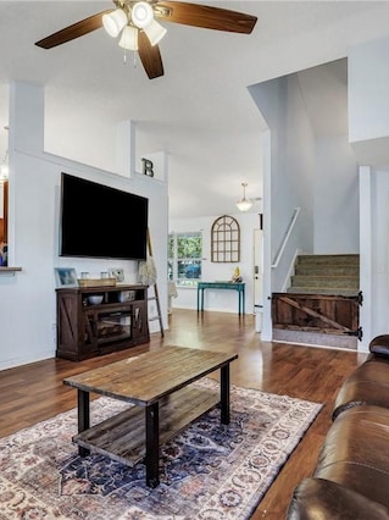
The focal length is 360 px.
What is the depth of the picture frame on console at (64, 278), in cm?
441.4
